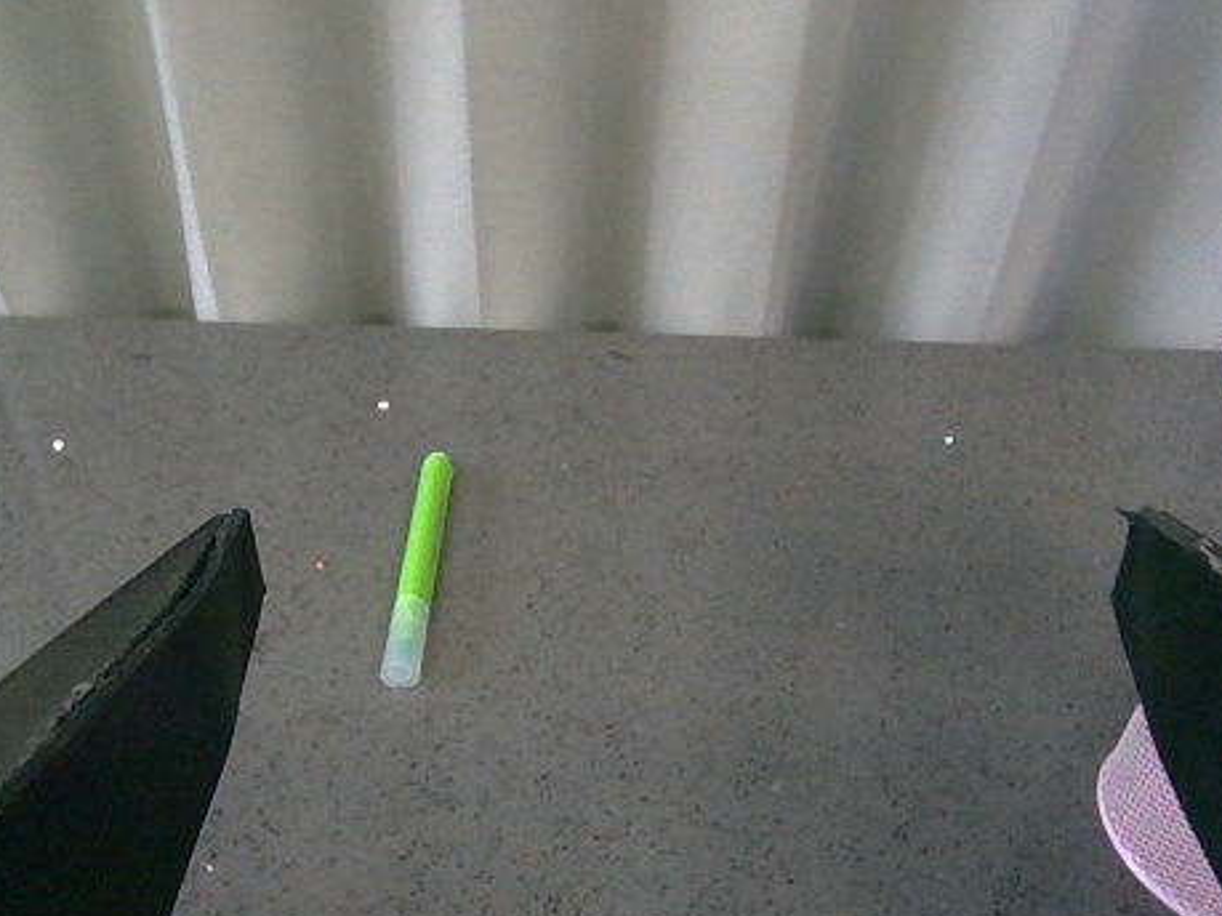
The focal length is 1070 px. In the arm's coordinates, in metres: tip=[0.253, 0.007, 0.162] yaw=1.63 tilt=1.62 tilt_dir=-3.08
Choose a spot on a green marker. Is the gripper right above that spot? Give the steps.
Green marker: at (406, 645)
Where the gripper would land: below the image
Gap right in the image ≈ -0.072 m
Gap up in the image ≈ 0.249 m
Image right, in the arm's axes = (cos(yaw), sin(yaw)) = (cos(1.63), sin(1.63)) = (-0.059, 0.998)
Image up, in the arm's axes = (-sin(yaw), cos(yaw)) = (-0.998, -0.059)
Move = gap right × image right + gap up × image up = -0.072 × (-0.059, 0.998) + 0.249 × (-0.998, -0.059) = (-0.244, -0.087) m
Target = tip + move = (0.253, 0.007) + (-0.244, -0.087) = (0.009, -0.080) m
Distance to move = √((-0.244)² + (-0.087)²) = 0.259 m
Lined up (within 0.02 m)? 0.259 ≥ 0.02, so no
